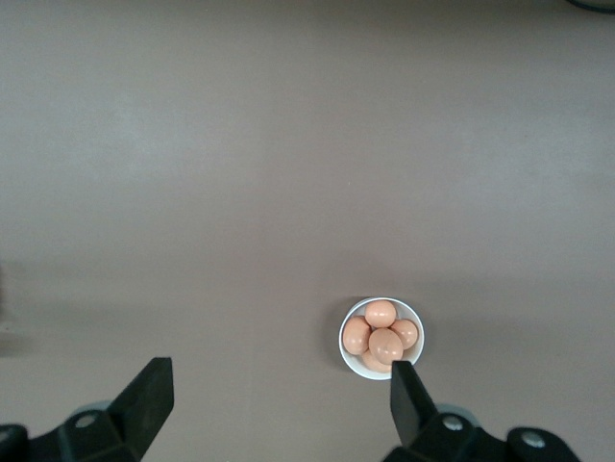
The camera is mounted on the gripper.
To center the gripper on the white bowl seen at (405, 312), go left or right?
Right
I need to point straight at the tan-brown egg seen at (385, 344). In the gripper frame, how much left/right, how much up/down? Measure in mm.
Right by 114mm and down by 123mm
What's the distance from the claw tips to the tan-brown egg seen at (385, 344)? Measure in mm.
Roughly 353mm
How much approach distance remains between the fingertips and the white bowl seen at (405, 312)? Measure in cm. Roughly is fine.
Roughly 36cm
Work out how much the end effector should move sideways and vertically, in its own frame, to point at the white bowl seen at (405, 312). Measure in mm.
Right by 151mm and down by 97mm
